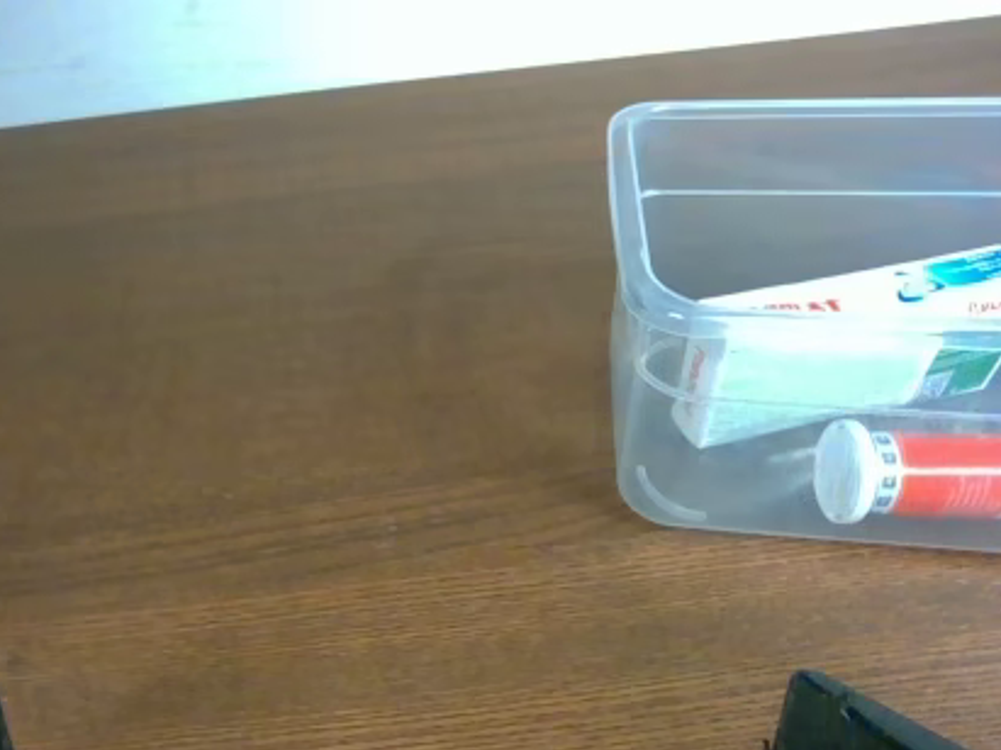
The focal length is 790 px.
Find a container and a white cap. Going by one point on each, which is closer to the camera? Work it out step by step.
Container: pixel (773, 193), depth ≈ 30.2 cm
White cap: pixel (848, 466), depth ≈ 25.3 cm
Compare the depths: 25.3 < 30.2
Closer: white cap
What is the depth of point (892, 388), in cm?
24.0
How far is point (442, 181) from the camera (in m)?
0.469
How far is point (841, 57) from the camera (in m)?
0.555
